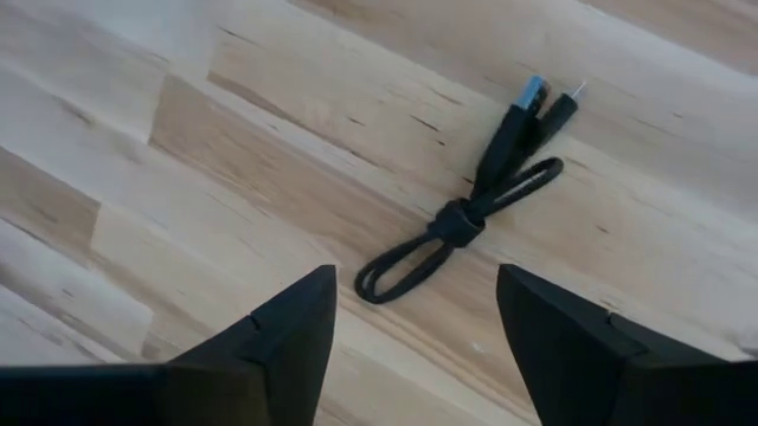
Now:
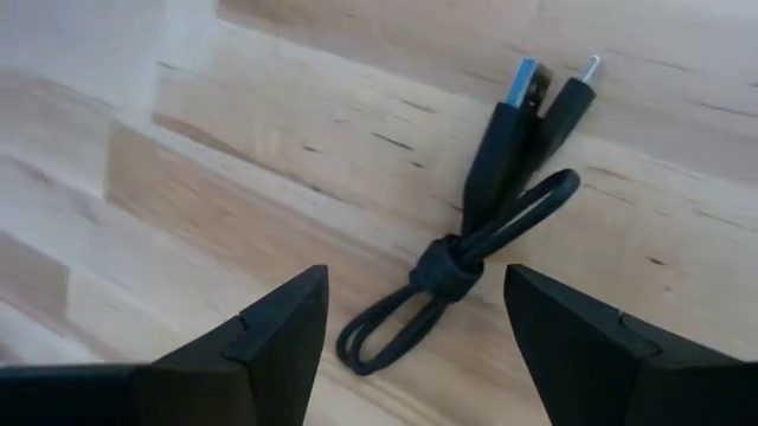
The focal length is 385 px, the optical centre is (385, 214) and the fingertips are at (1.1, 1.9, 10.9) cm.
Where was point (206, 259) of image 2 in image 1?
[243, 203]
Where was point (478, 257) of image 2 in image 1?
[481, 216]
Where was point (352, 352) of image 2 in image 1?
[367, 288]
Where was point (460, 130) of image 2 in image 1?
[478, 121]
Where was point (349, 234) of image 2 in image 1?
[378, 192]
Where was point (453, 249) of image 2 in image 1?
[464, 207]
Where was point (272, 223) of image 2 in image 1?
[311, 177]
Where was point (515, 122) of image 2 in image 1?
[522, 122]
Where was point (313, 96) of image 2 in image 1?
[361, 78]
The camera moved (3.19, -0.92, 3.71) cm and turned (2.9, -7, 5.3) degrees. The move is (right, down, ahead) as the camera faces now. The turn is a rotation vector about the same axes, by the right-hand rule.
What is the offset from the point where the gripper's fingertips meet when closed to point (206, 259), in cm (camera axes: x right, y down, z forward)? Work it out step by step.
In image 1: (243, 203)
Lens distortion: small
Corrected for the turn = (243, 203) rotated by (-2.9, 7, -5.3) degrees = (295, 233)
Shift in x = 295 - 206 = 89 px
Pixels from centre = 295 - 385 = -90 px
Depth = (focal length * move right - pixels from centre * move ahead) / shift = (385 * 3.19 - (-90) * 3.71) / 89 = (1228.15 - (-333.9)) / 89 = 1562.05 / 89 = 17.6 cm
Right of the camera = (x - centre x) * depth / focal length = (206 - 385) * 17.6 / 385 = -8.2 cm
Down from the camera = (y - centre y) * depth / focal length = (259 - 214) * 17.6 / 385 = 2.1 cm
Offset = (right, down, depth) - fingertips = (-8.2, 2.1, 17.6) - (1.1, 1.9, 10.9) = (-9.3, 0.2, 6.7) cm
If I closed now, would that point be between the fingertips? no
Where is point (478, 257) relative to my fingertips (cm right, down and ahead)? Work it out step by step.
In image 1: (481, 216)
Lens distortion: small
Corrected for the turn = (481, 216) rotated by (-2.9, 7, -5.3) degrees = (534, 224)
Shift in x = 534 - 478 = 56 px
Pixels from centre = 534 - 385 = 149 px
Depth = (focal length * move right - pixels from centre * move ahead) / shift = (385 * 3.19 - 149 * 3.71) / 56 = (1228.15 - 552.79) / 56 = 675.36 / 56 = 12.1 cm
Right of the camera = (x - centre x) * depth / focal length = (478 - 385) * 12.1 / 385 = 2.9 cm
Down from the camera = (y - centre y) * depth / focal length = (257 - 214) * 12.1 / 385 = 1.4 cm
Offset = (right, down, depth) - fingertips = (2.9, 1.4, 12.1) - (1.1, 1.9, 10.9) = (1.8, -0.5, 1.2) cm
If I closed now, would that point be between the fingertips? maybe
